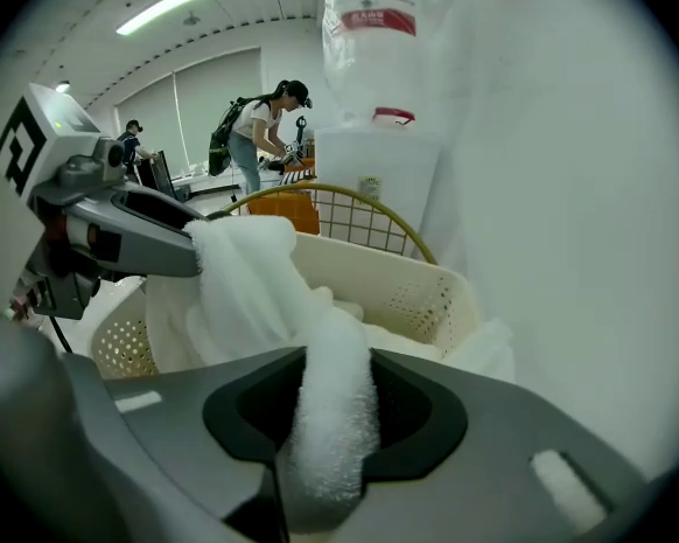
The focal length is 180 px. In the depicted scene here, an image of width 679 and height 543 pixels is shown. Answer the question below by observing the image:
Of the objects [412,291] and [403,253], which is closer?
[412,291]

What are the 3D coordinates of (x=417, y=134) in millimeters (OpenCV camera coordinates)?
(168, -290, 298)

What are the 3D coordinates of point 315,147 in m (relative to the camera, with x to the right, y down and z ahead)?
(-0.048, -0.254, 0.311)

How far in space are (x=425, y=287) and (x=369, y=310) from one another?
87 mm

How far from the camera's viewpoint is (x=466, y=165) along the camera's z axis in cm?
27.8

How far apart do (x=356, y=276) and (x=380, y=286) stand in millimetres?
36

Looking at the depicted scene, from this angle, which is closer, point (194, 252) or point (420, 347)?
point (194, 252)

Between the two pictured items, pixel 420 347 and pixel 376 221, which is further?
pixel 376 221

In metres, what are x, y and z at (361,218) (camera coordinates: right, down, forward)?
(0.042, -0.102, 0.332)

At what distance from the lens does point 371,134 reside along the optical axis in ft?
0.97

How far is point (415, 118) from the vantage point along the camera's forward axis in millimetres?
315

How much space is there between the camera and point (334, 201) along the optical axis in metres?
0.34

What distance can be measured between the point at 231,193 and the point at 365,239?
3240mm

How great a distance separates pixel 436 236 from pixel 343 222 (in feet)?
0.83

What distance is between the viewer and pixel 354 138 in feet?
0.98

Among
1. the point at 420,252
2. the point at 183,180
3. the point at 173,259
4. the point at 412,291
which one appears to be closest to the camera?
the point at 173,259

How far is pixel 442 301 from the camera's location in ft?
0.67

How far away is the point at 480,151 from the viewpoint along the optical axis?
23.4cm

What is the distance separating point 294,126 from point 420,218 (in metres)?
3.02

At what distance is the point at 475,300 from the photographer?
0.16m

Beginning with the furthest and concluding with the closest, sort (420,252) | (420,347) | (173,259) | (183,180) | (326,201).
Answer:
(183,180)
(326,201)
(420,252)
(420,347)
(173,259)

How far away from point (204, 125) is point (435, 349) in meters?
4.12

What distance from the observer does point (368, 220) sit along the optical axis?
1.076ft
